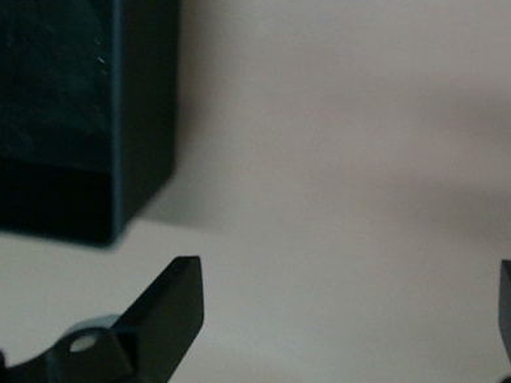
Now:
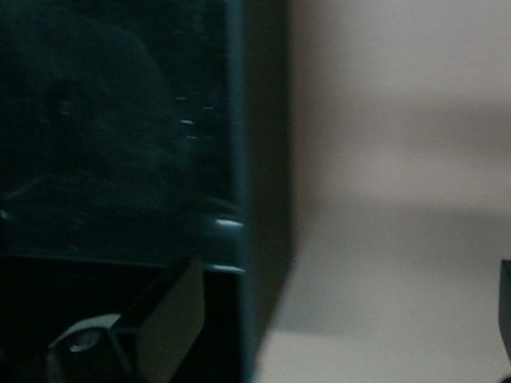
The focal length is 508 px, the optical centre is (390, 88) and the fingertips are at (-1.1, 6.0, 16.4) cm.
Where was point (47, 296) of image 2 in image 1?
out of view
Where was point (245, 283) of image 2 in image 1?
[115, 181]
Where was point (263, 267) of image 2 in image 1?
[132, 167]
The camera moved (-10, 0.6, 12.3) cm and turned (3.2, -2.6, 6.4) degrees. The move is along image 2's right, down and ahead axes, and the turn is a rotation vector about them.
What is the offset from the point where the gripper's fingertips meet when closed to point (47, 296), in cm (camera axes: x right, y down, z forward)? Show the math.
In image 1: out of view, so can't triangulate
Depth by eye ~ 31.2 cm
Right of the camera ~ -21.3 cm
Down from the camera ~ 12.9 cm
Offset = (right, down, depth) - fingertips = (-21.3, 12.9, 31.2) - (-1.1, 6.0, 16.4) = (-20.2, 6.9, 14.8) cm
Would the fingertips close on that exact spot? no
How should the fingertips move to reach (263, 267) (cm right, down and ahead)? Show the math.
In image 1: (132, 167)
Lens distortion: small
With the camera's turn undone = (132, 167) rotated by (-3.2, 2.6, -6.4) degrees = (169, 221)
Disparity in x = 169 - 263 = -94 px
Pixels from centre = 169 - 390 = -221 px
Depth = (focal length * move right - pixels from centre * move ahead) / disparity = (508 * (-10) - (-221) * 12.3) / (-94) = (-5080 - (-2718.3)) / (-94) = -2361.7 / (-94) = 25.1 cm
Right of the camera = (x - centre x) * depth / focal length = (263 - 390) * 25.1 / 508 = -6.3 cm
Down from the camera = (y - centre y) * depth / focal length = (267 - 88) * 25.1 / 508 = 8.8 cm
Offset = (right, down, depth) - fingertips = (-6.3, 8.8, 25.1) - (-1.1, 6.0, 16.4) = (-5.2, 2.8, 8.7) cm
Would the fingertips close on that exact spot? no
